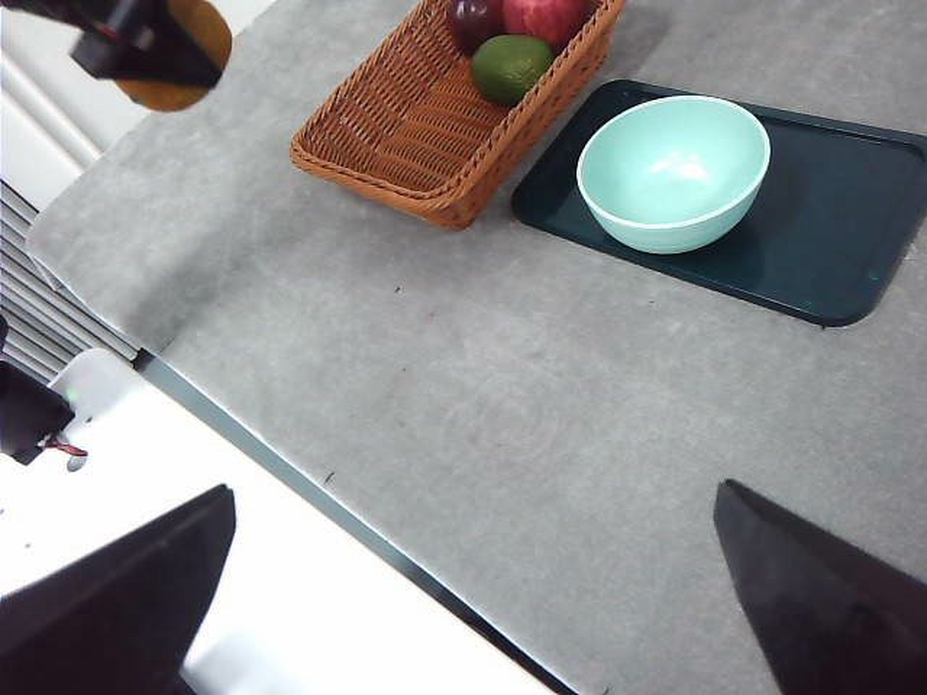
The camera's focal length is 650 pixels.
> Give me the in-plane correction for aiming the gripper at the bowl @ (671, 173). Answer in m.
right 0.144; up 0.016
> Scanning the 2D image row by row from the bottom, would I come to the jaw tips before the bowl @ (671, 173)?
yes
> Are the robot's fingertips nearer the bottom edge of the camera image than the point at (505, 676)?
no
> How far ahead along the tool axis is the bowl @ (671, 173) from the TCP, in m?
0.390
